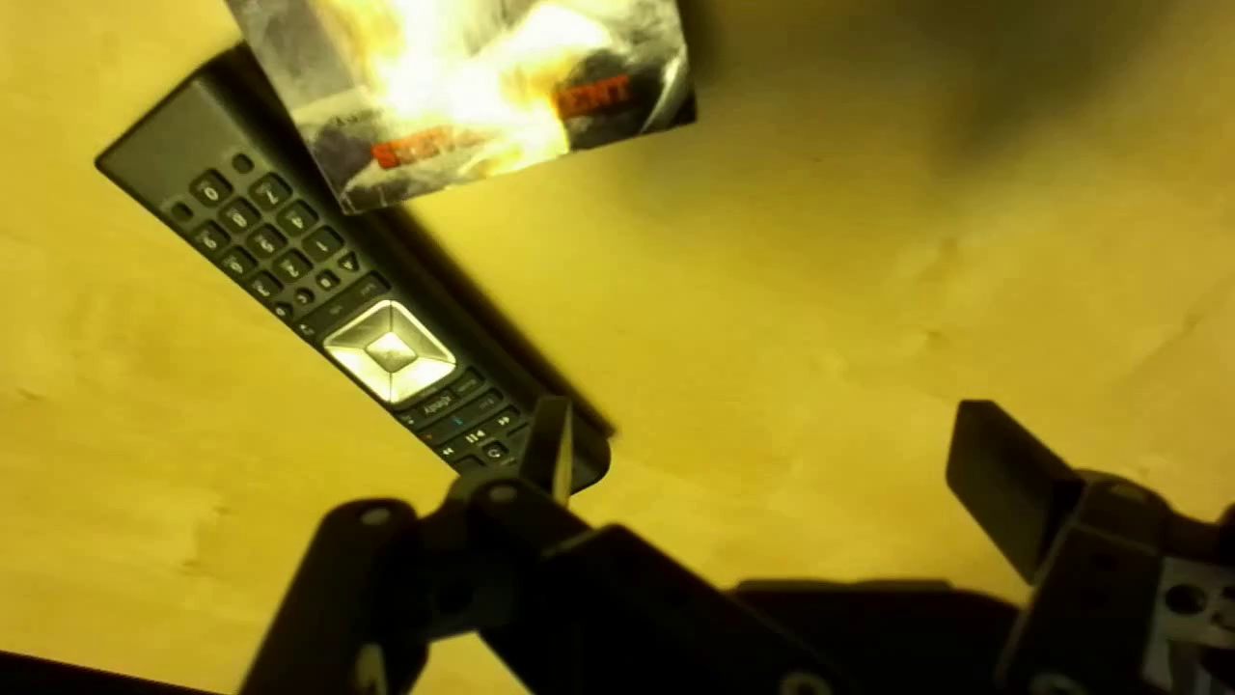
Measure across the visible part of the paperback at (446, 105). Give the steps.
True size ≈ 10.2 cm
Edges: (284, 105), (681, 105)
Apparent size = 681 - 284 = 397 px
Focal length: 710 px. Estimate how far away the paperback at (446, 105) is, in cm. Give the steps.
Depth = focal length × true size / apparent size = 710 × 10.2 / 397 = 18.2 cm
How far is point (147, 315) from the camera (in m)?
0.25
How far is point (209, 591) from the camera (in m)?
0.34
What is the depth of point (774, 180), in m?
0.23
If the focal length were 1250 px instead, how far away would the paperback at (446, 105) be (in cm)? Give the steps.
Depth = focal length × true size / apparent size = 1250 × 10.2 / 397 = 32.1 cm
